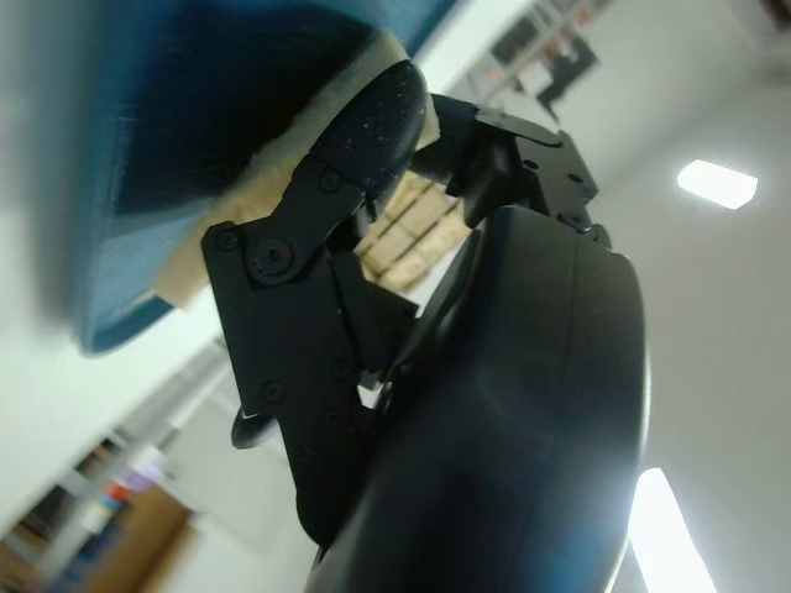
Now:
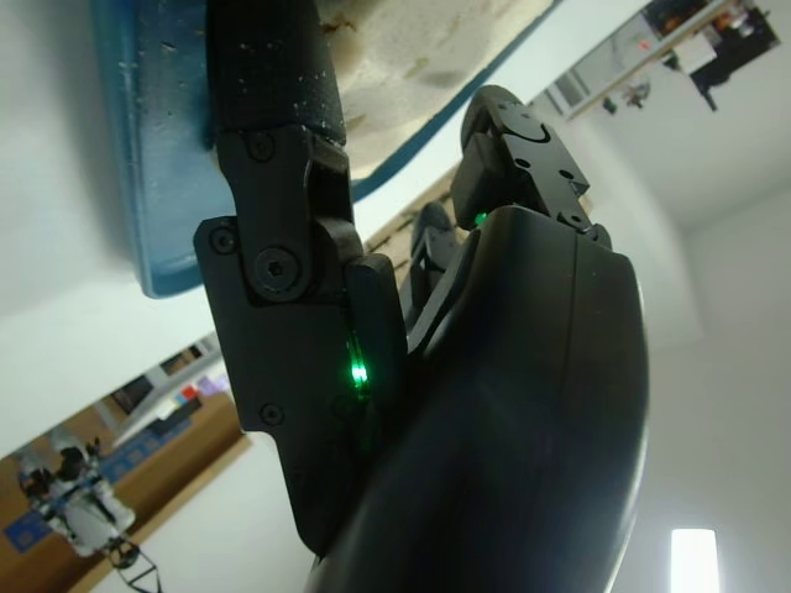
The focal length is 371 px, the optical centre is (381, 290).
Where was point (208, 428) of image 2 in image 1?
[144, 531]
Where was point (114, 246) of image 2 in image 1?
[50, 305]
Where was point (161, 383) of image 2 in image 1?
[80, 490]
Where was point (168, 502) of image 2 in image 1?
out of view
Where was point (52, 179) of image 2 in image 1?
[3, 236]
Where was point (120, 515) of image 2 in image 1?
out of view
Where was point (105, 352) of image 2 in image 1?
[31, 441]
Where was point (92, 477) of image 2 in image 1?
out of view
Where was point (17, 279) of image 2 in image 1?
out of view
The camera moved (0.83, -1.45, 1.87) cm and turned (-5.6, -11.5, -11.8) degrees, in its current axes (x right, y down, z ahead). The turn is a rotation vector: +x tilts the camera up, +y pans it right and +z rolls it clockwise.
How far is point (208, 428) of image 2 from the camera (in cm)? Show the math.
Match in image 1: (144, 531)
Lens distortion: small
Without the rotation = (144, 531) rotated by (5.6, 11.5, 11.8) degrees = (213, 423)
Parallax in x = 213 - 208 = 5 px, too small to triangulate
Depth ≈ 298.8 cm
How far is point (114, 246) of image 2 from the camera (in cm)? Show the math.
Match in image 1: (50, 305)
Lens distortion: small
Without the rotation = (50, 305) rotated by (5.6, 11.5, 11.8) degrees = (169, 217)
Parallax in x = 169 - 114 = 55 px
Pixels from centre = 169 - 381 = -212 px
Depth = (focal length × move right - pixels from centre × move ahead) / parallax = (371 × 0.83 - (-212) × 1.87) / 55 = (307.93 - (-396.44)) / 55 = 704.37 / 55 = 12.8 cm
